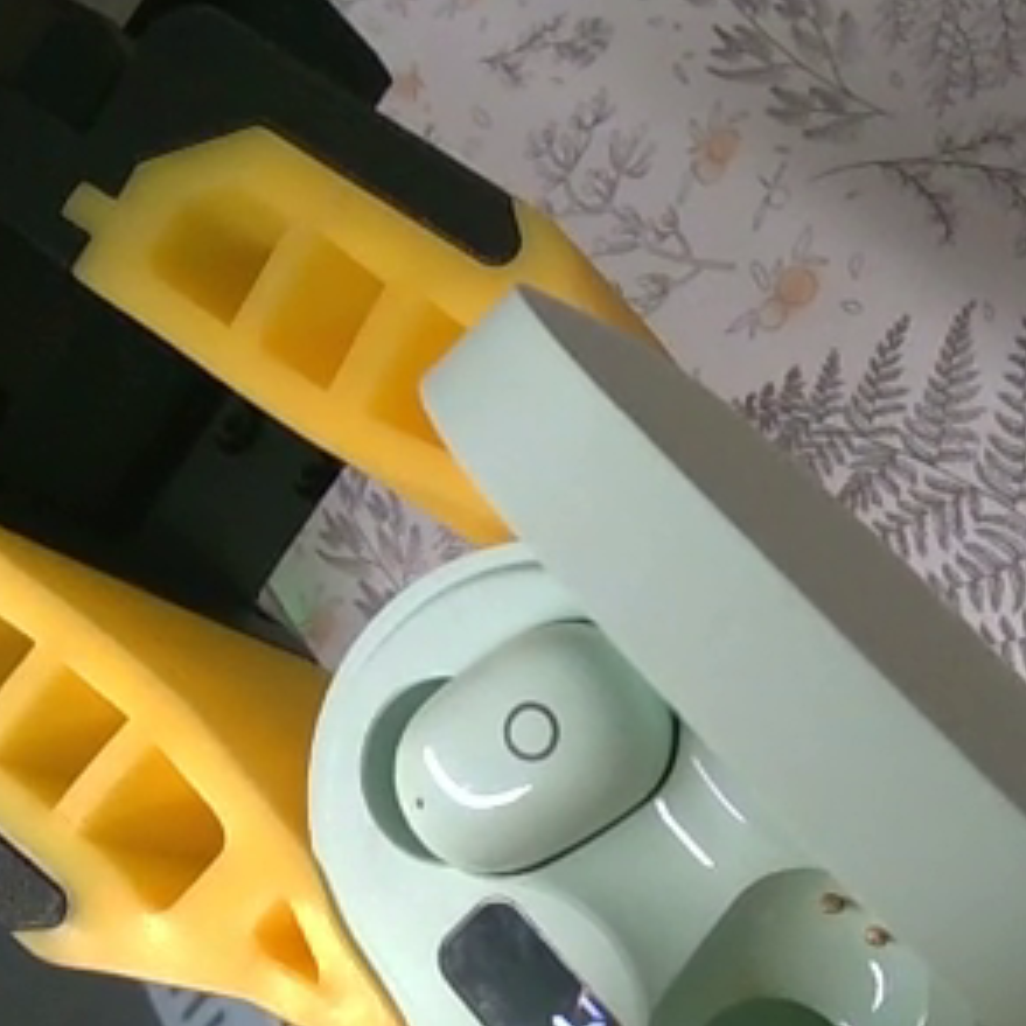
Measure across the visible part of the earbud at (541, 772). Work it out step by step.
Actual size ≈ 1.5 cm
Endpoints: (471, 666), (585, 838)
Size in pixels = sqrt((585 - 471)^2 + (838 - 666)^2) = 206 px
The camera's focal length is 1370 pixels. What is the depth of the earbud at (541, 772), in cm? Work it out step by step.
Depth = focal length * actual size / size in pixels = 1370 * 1.5 / 206 = 10.0 cm
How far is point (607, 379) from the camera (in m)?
0.07
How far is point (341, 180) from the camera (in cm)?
11.2
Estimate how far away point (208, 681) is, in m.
0.12
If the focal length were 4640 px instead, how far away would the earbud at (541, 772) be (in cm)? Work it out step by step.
Depth = focal length * actual size / size in pixels = 4640 * 1.5 / 206 = 33.8 cm
